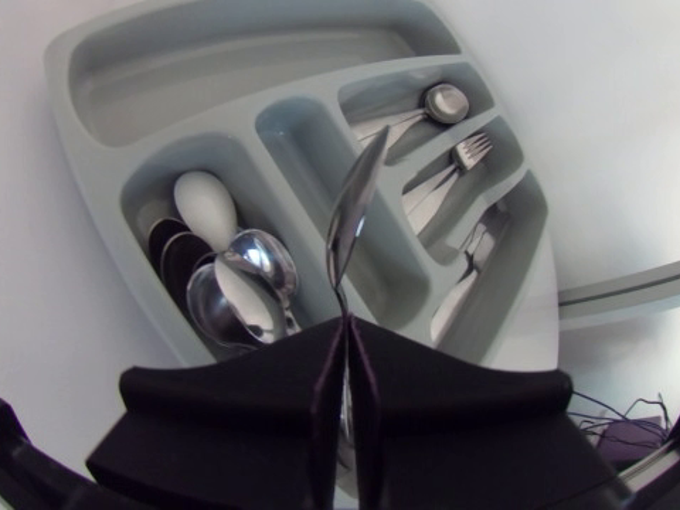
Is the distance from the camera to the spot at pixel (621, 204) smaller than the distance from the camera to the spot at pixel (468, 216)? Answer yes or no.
no

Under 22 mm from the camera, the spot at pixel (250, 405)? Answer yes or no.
no

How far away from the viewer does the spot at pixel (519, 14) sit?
Around 377 mm.

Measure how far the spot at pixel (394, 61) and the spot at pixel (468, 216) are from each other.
I get 135 mm.

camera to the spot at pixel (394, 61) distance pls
The depth is 191 mm.

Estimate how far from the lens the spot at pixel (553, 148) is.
It's about 497 mm away.

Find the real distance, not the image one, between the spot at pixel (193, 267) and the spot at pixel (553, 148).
636 mm or so.

